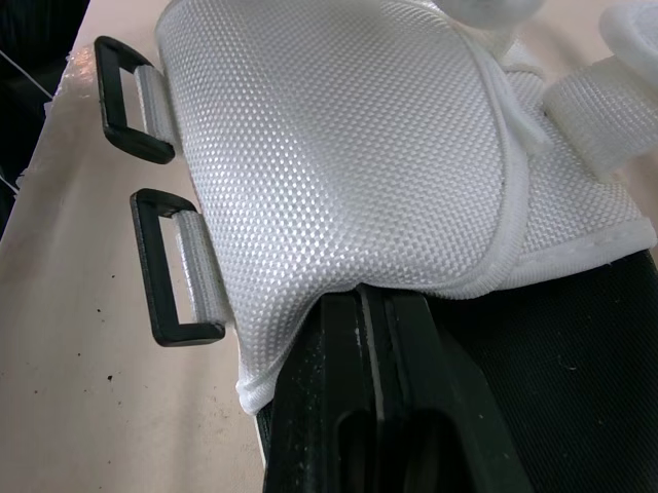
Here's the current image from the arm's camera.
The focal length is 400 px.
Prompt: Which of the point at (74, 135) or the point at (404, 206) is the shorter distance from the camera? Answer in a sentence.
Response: Between the point at (404, 206) and the point at (74, 135), the nearer to the camera turns out to be the point at (404, 206).

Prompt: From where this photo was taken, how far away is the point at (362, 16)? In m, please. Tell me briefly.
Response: Measured from the camera, the point at (362, 16) is 0.101m away.

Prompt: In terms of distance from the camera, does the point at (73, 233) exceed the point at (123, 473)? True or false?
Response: true

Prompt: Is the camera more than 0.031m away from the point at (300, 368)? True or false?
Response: true

